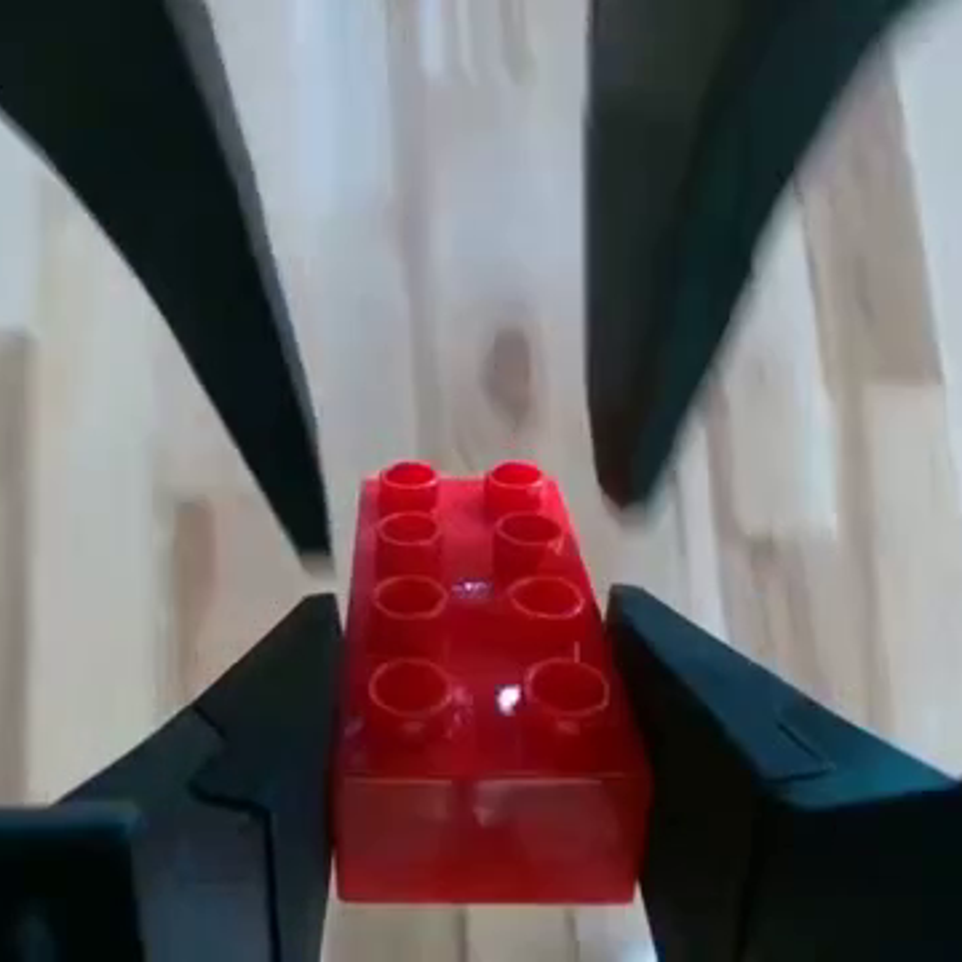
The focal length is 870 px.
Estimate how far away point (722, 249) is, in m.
0.077
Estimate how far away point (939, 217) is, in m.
0.304
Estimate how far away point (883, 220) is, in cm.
30.2
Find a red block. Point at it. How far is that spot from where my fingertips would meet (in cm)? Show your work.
Where the fingertips would meet: pixel (466, 631), depth ≈ 10.9 cm
Red block: pixel (493, 776), depth ≈ 7.9 cm
Forward = object depth - fingertip depth = 7.9 - 10.9 = -3.0 cm
Right of the fingertips ≈ 0.0 cm
Down from the fingertips ≈ 0.8 cm
Total distance = √(forward² + right² + down²) = √((-3.0)² + 0.0² + 0.8²) = 3.1 cm
